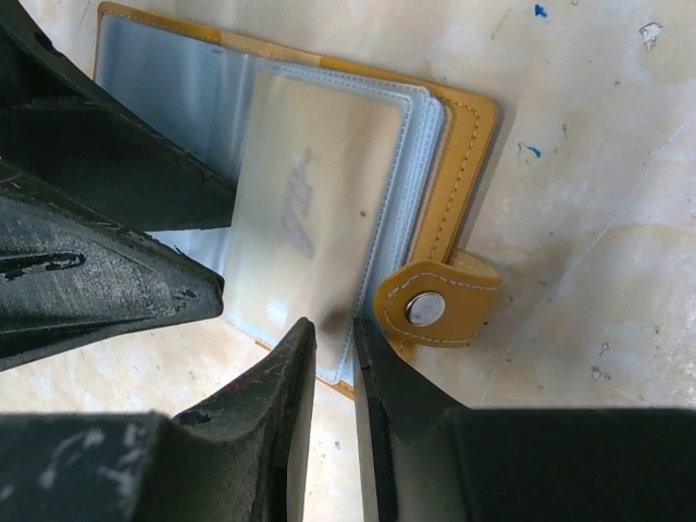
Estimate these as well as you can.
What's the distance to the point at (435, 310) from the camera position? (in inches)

5.0 inches.

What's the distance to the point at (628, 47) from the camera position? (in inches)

4.3 inches.

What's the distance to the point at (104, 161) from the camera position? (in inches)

6.2 inches.

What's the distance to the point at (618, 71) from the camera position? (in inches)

4.4 inches.

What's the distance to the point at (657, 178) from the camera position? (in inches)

4.4 inches.

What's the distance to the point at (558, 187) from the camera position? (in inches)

4.8 inches.

